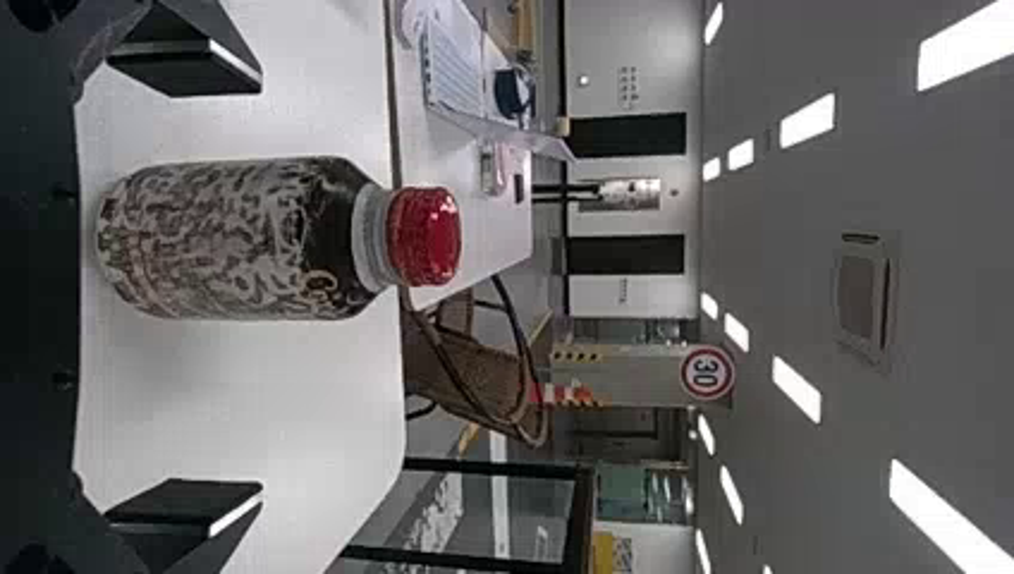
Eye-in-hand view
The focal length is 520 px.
How wide is the red-capped bottle seen at (247, 240), for grasping purposes?
A: 18.1 cm B: 31.3 cm C: 10.5 cm D: 6.1 cm
=> D
Need to know how long the red-capped bottle seen at (247, 240) is before moving on.
A: 26.3 cm B: 51.0 cm C: 13.6 cm D: 98.9 cm
=> C
Estimate depth: the red-capped bottle seen at (247, 240).
A: 4.4 cm B: 9.0 cm C: 18.2 cm
=> C
